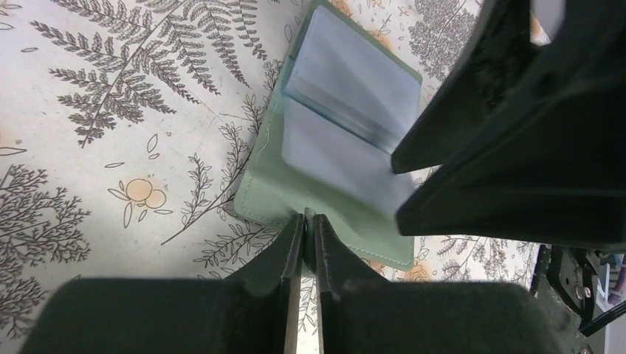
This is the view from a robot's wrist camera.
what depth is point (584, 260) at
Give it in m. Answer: Roughly 0.318m.
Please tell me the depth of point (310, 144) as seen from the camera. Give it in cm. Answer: Roughly 17.6cm.
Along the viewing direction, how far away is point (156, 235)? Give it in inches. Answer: Roughly 5.3in.
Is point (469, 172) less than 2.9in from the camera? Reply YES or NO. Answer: NO.
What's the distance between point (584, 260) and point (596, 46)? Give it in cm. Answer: Roughly 33.0cm.
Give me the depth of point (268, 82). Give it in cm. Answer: Roughly 18.2cm.
